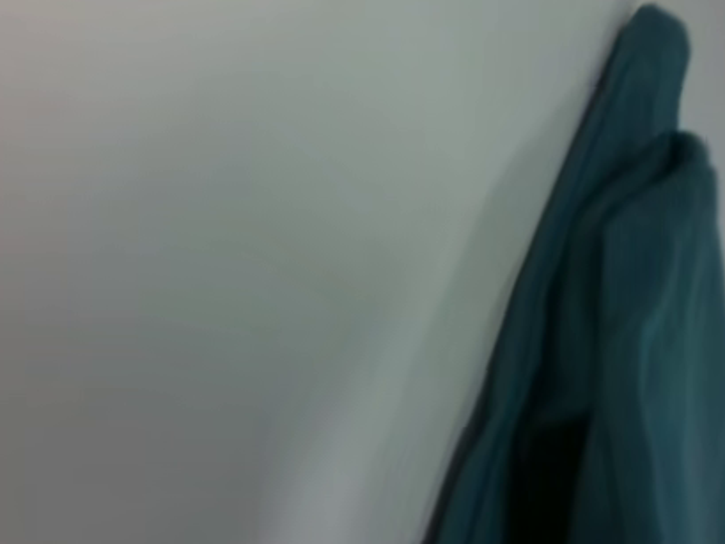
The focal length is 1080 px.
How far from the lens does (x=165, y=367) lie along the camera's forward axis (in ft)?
0.409

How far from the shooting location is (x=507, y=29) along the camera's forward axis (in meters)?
0.229

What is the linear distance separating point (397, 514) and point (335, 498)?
23 mm

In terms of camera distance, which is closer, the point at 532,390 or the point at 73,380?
the point at 73,380

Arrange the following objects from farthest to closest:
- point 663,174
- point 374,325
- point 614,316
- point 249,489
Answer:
point 663,174 → point 614,316 → point 374,325 → point 249,489

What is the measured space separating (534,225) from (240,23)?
0.401 feet

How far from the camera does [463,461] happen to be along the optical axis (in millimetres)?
207

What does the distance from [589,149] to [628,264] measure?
0.045 m

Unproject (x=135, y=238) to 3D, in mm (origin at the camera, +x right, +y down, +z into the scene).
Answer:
(-25, -4, 120)

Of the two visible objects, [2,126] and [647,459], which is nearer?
[2,126]

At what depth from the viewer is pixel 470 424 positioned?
21.2cm

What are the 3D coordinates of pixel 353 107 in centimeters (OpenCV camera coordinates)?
(-0.1, -2.5, 16.7)

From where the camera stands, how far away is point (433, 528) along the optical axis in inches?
7.71

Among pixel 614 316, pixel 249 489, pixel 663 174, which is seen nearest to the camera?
pixel 249 489

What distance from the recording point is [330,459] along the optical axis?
0.161m

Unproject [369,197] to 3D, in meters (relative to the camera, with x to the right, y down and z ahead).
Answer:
(0.001, -0.012, 0.172)

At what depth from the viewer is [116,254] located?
4.61 inches

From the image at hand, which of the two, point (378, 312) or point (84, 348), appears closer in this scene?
point (84, 348)

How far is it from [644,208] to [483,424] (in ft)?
0.239

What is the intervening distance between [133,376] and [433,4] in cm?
10.3

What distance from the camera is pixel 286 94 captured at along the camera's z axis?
14.9 cm

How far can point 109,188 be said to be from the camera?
0.380 feet

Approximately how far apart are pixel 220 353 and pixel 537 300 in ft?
0.374
